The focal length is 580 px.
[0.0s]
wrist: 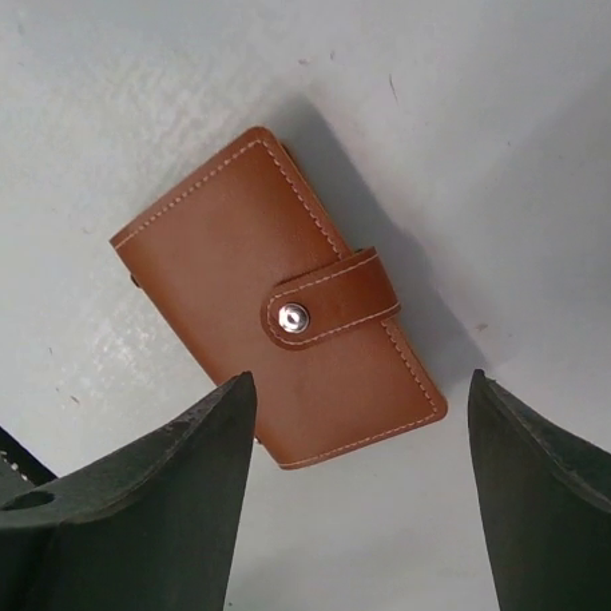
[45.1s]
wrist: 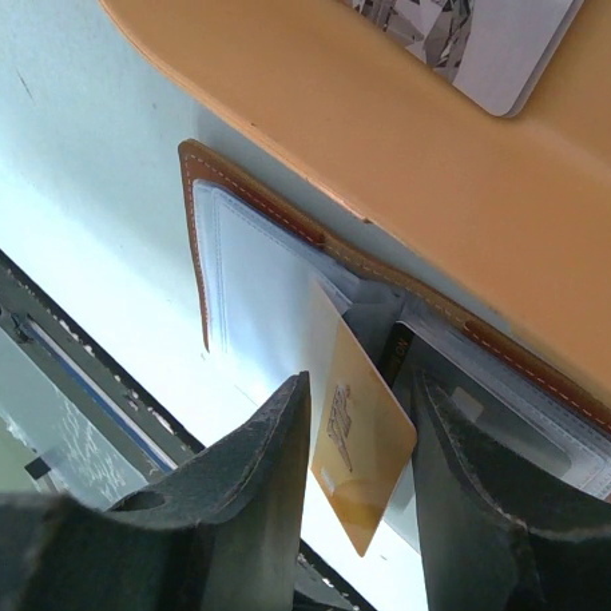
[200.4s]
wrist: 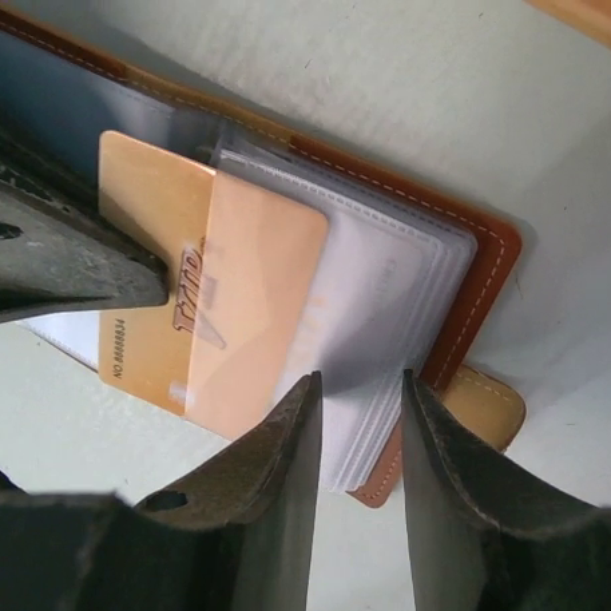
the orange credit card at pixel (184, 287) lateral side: left
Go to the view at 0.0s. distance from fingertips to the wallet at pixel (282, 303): 4.2 cm
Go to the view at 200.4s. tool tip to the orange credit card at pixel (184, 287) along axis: 1.8 cm
